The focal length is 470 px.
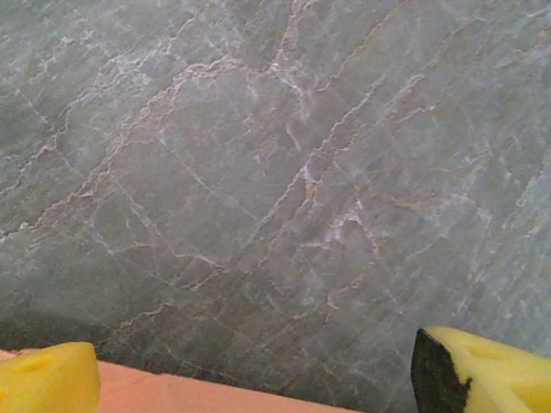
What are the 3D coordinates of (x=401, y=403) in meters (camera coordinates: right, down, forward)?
(0.062, 0.098, 0.244)

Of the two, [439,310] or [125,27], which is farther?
[439,310]

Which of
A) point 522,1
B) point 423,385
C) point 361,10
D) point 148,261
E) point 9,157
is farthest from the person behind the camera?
point 522,1

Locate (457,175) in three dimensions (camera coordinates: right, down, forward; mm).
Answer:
(91, -16, 242)

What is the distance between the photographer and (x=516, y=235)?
0.889 ft

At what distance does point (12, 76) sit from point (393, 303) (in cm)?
18.7

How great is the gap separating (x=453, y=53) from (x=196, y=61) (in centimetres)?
13.2

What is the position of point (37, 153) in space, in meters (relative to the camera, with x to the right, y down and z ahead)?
(-0.077, -0.017, 0.147)

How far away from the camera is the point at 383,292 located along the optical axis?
228 mm

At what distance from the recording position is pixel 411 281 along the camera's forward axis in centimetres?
23.6

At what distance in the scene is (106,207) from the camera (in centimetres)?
16.0

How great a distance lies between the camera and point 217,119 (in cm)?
17.5

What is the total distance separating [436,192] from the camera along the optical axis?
0.24 m

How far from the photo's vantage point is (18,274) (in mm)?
150

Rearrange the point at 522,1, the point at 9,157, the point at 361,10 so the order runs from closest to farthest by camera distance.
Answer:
the point at 9,157, the point at 361,10, the point at 522,1

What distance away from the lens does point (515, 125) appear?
25.8 cm

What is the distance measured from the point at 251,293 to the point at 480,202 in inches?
5.35

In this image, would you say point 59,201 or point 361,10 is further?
point 361,10

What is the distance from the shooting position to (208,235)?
0.592ft

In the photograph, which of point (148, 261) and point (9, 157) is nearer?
point (9, 157)

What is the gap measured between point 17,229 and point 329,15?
0.472ft

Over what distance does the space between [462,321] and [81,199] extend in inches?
8.00

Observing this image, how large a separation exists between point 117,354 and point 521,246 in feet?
0.73
